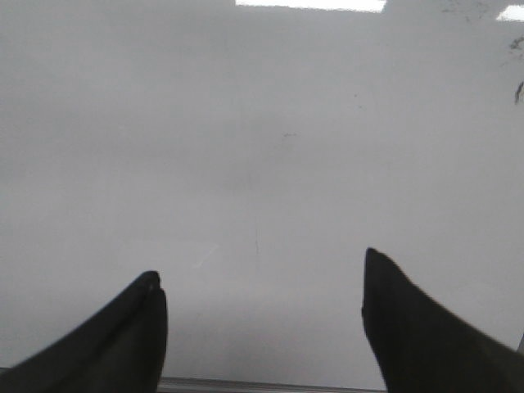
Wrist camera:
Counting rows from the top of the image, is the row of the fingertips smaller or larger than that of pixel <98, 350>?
Smaller.
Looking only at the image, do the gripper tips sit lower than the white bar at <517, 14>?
Yes.
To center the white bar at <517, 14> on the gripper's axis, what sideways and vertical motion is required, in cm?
16.1 cm to the right, then 8.3 cm up.
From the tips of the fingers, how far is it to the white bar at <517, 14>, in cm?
Approx. 25.9 cm.
